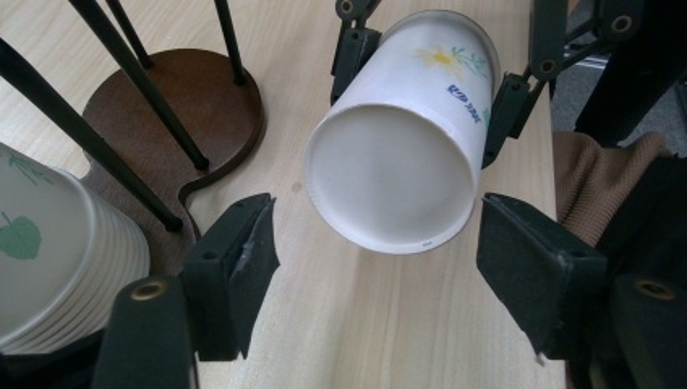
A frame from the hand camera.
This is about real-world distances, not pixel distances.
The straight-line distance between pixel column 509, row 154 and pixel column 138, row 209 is 21.7 cm.
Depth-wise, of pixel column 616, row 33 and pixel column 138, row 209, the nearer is pixel column 616, row 33.
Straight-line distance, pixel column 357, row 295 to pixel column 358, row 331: 1.7 cm.
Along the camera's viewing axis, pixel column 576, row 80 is 115.3 cm out.
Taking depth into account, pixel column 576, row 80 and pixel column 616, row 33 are 128.6 cm apart.
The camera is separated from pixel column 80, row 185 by 13.7 cm.
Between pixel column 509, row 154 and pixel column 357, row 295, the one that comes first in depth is pixel column 357, row 295.
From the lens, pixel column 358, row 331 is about 17.1 cm away.
